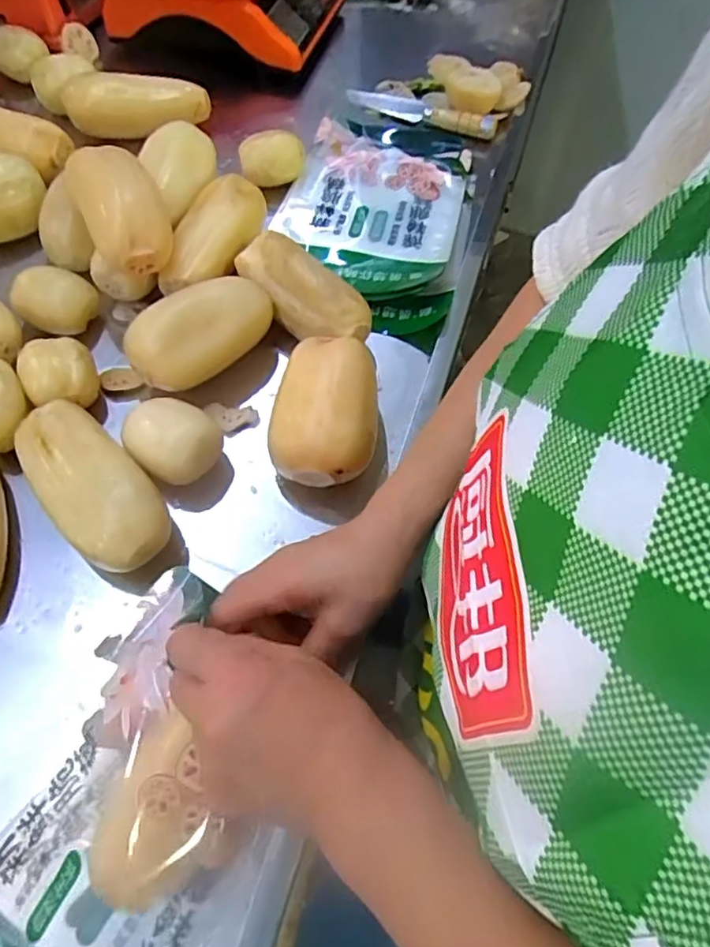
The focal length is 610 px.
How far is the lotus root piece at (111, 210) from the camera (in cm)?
58.5
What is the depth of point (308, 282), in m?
0.57
